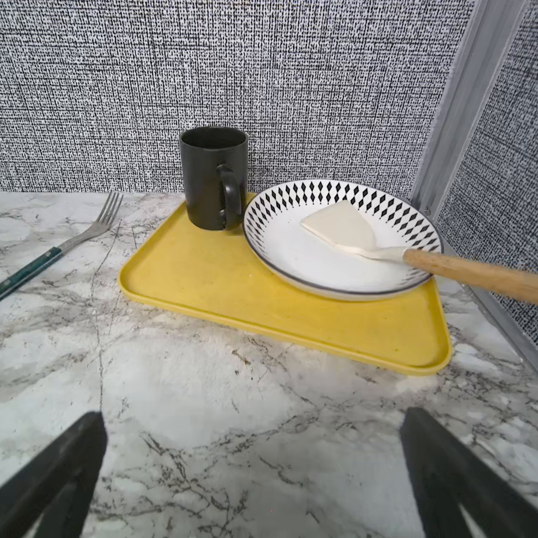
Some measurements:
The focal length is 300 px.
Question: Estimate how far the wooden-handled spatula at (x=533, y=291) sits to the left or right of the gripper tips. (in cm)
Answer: right by 18.0 cm

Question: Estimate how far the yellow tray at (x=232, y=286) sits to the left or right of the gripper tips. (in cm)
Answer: left by 2.2 cm

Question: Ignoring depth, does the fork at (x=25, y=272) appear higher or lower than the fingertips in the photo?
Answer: higher

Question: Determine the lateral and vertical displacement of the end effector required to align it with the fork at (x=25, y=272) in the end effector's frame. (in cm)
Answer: left by 23.6 cm and down by 6.5 cm

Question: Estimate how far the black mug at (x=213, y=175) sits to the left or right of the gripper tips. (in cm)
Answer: left by 4.5 cm

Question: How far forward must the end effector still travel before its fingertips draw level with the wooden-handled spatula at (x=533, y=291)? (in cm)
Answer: ~10.5 cm

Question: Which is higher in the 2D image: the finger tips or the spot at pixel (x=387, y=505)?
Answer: the finger tips

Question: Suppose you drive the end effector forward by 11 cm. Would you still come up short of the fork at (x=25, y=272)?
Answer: yes

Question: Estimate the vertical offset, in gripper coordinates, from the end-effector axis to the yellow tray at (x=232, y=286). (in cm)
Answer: down by 7.5 cm

